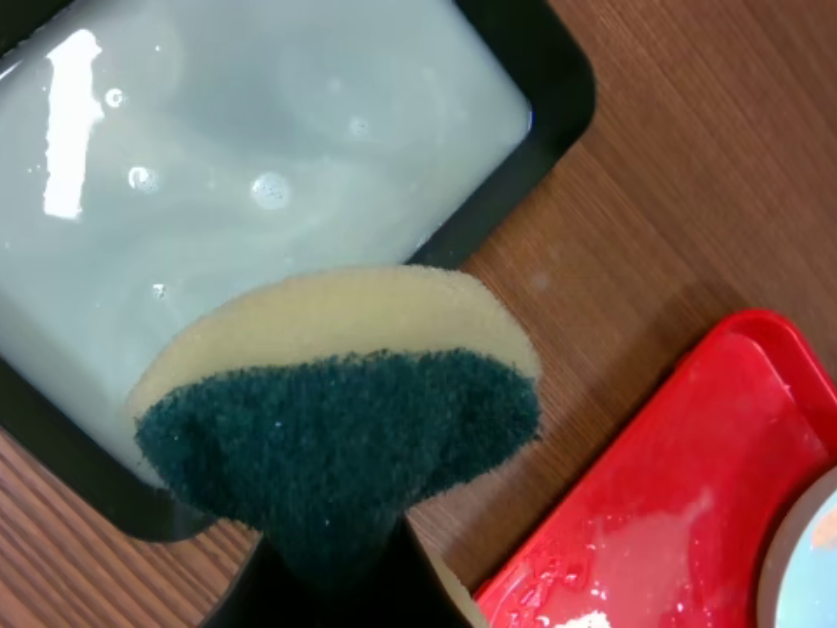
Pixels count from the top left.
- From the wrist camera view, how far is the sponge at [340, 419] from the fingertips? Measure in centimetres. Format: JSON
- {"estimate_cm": 3.6}
